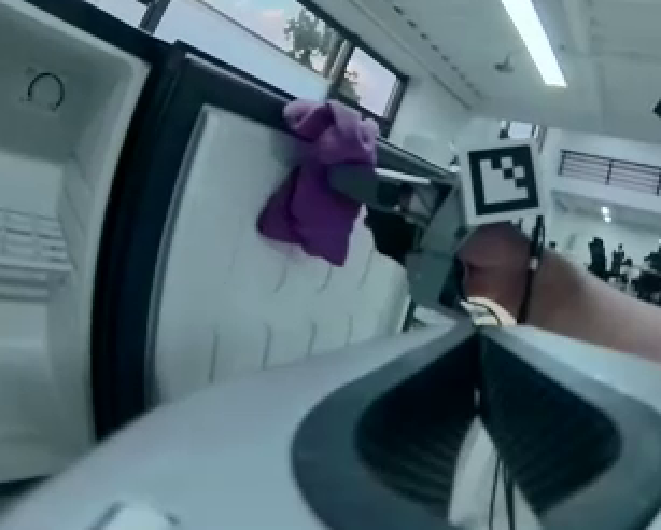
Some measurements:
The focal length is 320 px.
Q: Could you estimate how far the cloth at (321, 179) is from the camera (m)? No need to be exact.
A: 0.30
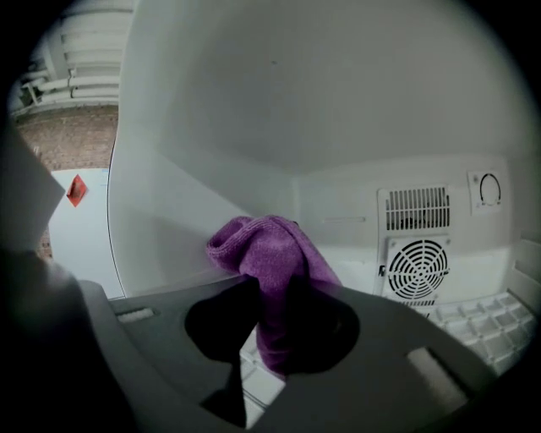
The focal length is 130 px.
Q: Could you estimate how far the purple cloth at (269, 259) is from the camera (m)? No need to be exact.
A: 0.09
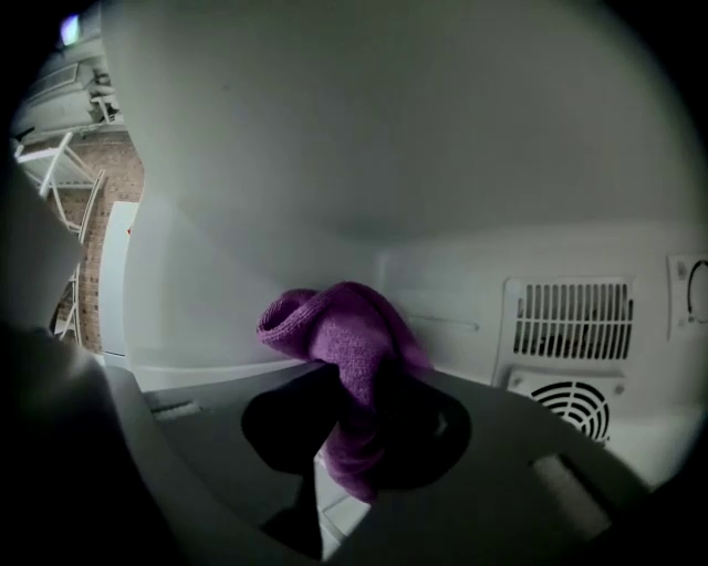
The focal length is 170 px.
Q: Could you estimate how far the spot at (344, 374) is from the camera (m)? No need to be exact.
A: 0.08
